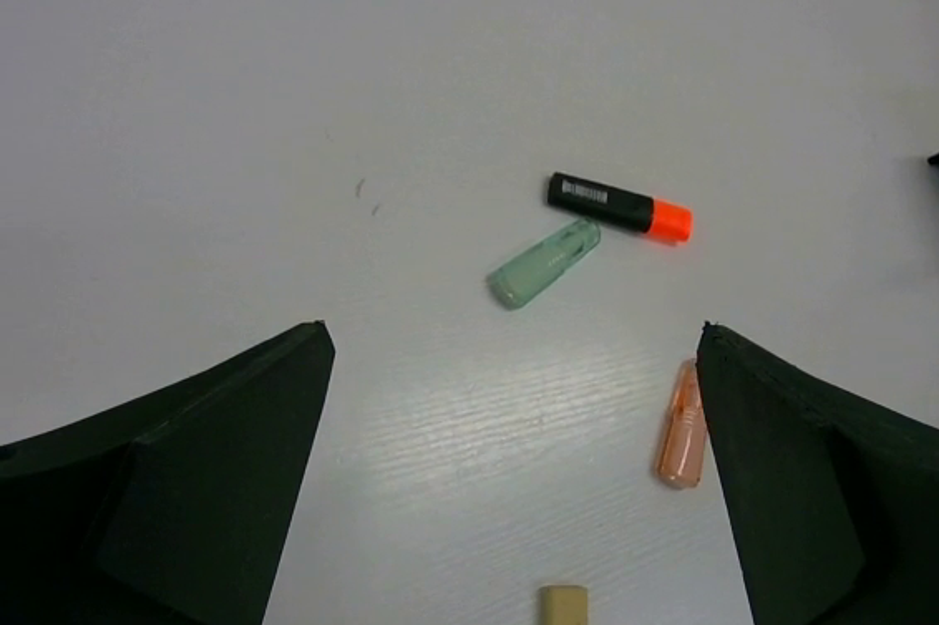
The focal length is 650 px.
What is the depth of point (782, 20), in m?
0.61
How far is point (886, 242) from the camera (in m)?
0.56
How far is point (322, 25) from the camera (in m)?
0.42
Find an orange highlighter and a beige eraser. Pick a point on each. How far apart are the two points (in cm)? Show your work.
Orange highlighter: at (681, 466), depth ≈ 39.8 cm
Beige eraser: at (566, 602), depth ≈ 34.8 cm
Difference in the image plane ≈ 9.3 cm
Depth difference = 39.8 - 34.8 = 5.0 cm
Total distance = sqrt(difference in the image plane^2 + depth difference^2) = sqrt(9.3^2 + 5.0^2) = 10.6 cm
